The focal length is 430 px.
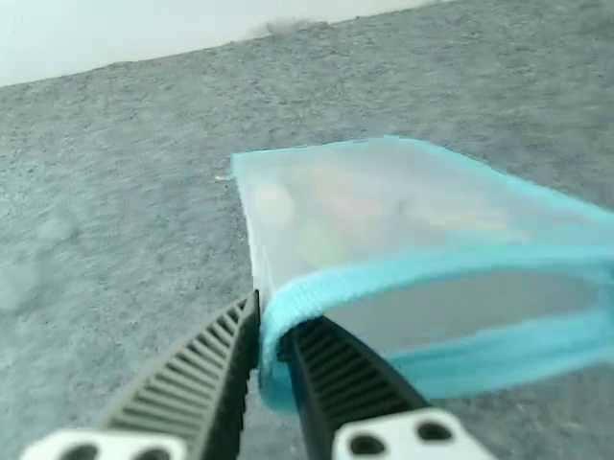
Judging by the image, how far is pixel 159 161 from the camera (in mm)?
327

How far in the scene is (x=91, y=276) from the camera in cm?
26.9

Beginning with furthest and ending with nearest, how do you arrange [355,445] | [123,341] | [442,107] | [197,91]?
[197,91], [442,107], [123,341], [355,445]

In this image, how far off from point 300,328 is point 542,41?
0.38 meters

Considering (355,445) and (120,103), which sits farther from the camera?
(120,103)

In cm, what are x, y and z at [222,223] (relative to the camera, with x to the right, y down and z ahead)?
(-5.5, -0.5, 28.4)

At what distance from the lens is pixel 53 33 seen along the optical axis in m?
0.39

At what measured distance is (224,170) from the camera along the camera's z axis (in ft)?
1.03

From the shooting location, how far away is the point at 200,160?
12.73 inches

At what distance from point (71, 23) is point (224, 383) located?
16.17 inches

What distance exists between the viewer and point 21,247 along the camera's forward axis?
289 millimetres

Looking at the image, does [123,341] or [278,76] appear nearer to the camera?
[123,341]

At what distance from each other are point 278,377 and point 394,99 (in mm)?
280

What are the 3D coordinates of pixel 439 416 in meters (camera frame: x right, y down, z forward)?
(0.023, 0.032, 0.076)

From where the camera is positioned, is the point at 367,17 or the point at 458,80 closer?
the point at 458,80

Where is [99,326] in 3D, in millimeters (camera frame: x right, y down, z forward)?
(-117, 54, 247)

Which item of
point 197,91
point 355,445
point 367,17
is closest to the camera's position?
point 355,445

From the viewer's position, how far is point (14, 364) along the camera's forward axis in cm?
23.8

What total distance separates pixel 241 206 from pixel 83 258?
0.10m

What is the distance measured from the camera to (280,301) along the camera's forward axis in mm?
109

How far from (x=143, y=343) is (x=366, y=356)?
0.584ft

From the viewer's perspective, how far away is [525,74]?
34.6 cm

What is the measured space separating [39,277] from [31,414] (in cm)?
8.7
